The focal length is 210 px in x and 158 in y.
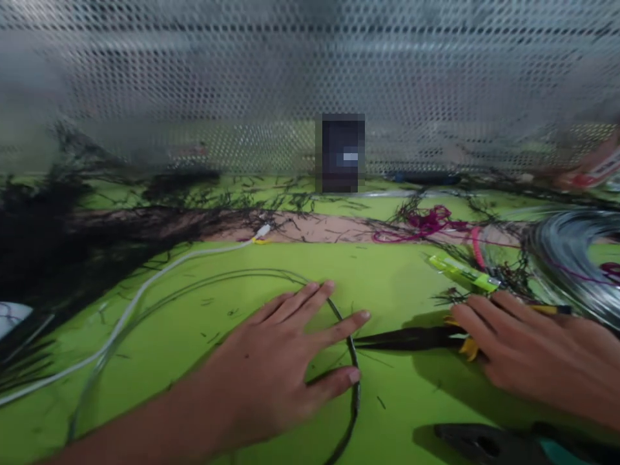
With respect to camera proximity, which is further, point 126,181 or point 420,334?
point 126,181

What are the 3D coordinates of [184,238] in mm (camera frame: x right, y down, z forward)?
(-194, 12, 328)

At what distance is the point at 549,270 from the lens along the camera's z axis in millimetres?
270

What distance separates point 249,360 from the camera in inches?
6.57

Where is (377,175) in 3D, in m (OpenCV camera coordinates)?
(0.160, -0.177, 0.492)

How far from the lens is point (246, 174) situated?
1.615 feet

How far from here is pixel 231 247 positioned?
1.021 ft

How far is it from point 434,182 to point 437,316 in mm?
380

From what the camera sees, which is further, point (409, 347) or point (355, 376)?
point (409, 347)

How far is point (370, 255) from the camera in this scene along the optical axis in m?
0.295

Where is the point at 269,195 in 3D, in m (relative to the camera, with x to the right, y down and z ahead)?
(-0.081, -0.099, 0.423)

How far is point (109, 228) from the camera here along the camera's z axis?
0.329m

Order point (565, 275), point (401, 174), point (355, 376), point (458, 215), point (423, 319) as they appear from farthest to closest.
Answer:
point (401, 174)
point (458, 215)
point (565, 275)
point (423, 319)
point (355, 376)

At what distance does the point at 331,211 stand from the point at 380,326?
0.251 metres

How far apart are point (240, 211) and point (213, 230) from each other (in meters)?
0.068

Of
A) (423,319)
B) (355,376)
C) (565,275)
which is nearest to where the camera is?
(355,376)

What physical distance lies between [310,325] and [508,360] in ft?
0.538

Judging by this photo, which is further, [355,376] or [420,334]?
[420,334]

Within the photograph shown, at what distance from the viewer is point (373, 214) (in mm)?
374

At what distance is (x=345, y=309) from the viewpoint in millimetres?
235

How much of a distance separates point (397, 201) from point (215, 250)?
34.2 centimetres

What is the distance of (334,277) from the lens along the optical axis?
26.7 centimetres

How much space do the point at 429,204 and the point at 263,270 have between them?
339 millimetres
